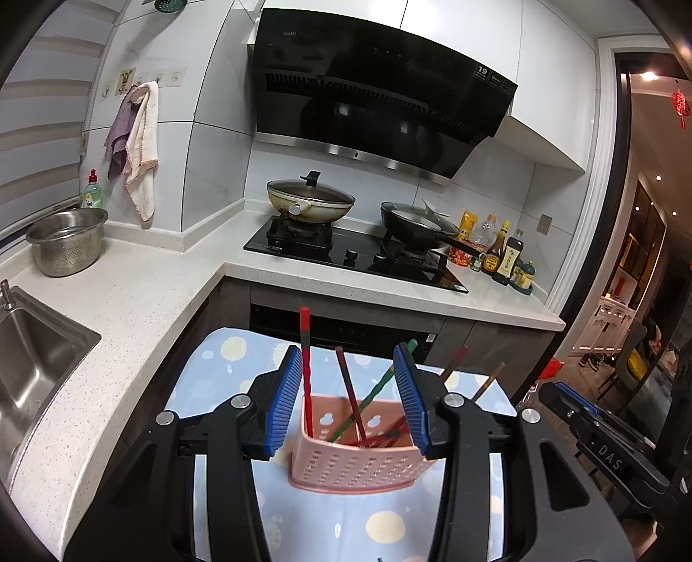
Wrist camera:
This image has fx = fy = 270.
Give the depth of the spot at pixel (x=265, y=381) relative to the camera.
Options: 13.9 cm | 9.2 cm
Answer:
9.2 cm
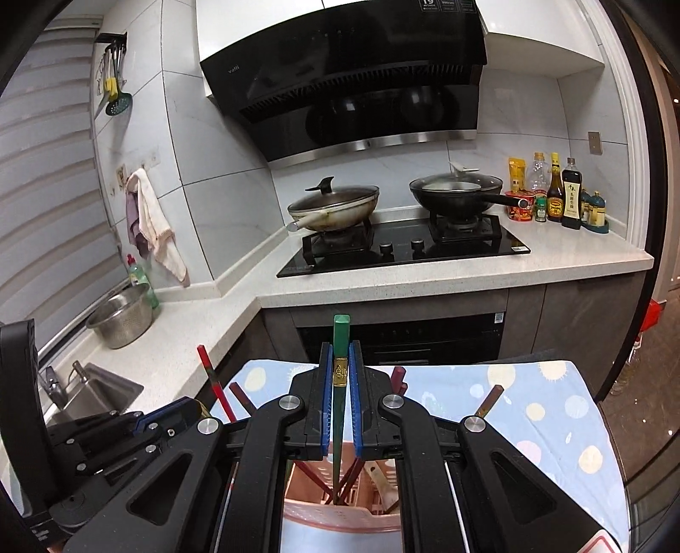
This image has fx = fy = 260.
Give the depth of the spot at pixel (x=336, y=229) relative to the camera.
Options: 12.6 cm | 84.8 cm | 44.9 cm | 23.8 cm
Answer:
84.8 cm
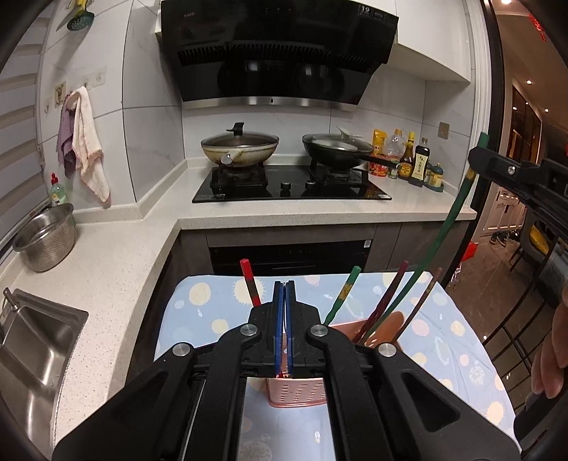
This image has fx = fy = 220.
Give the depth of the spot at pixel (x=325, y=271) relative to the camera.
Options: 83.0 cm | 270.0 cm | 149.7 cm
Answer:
83.0 cm
